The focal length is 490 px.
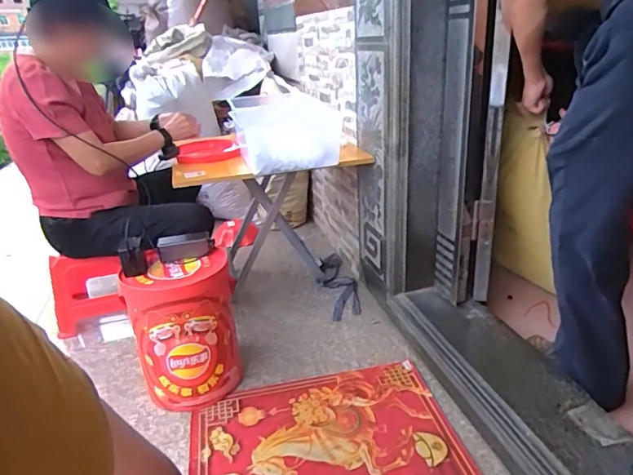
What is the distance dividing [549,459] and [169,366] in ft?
2.73

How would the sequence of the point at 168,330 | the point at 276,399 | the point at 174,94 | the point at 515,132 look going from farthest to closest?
the point at 174,94
the point at 515,132
the point at 276,399
the point at 168,330

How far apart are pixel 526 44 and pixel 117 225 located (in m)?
1.16

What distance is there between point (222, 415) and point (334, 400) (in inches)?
10.86

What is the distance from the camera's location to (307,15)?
73.59 inches

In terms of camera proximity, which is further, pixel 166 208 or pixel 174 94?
pixel 174 94

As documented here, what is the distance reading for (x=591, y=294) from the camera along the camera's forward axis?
1.03 metres

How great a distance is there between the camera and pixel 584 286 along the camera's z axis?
1023 mm

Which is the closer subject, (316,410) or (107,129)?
(316,410)

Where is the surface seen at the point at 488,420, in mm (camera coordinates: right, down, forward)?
(387, 413, 1095)

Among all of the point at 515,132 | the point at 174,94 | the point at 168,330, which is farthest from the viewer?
the point at 174,94

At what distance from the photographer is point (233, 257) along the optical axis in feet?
6.27

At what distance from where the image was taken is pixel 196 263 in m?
1.20

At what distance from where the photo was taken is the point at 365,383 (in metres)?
1.27

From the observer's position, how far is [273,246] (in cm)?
215.9

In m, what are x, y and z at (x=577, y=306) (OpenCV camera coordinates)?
(0.568, 0.150, 1.055)

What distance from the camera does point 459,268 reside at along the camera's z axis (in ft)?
4.61

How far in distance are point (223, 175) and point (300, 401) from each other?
652 millimetres

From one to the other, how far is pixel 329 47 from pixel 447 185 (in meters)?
0.70

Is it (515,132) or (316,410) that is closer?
(316,410)

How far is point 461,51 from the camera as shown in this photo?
122.1 centimetres

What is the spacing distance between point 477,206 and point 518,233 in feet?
1.15

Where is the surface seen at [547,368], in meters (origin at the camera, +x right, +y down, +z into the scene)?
(0.572, 0.324, 1.201)
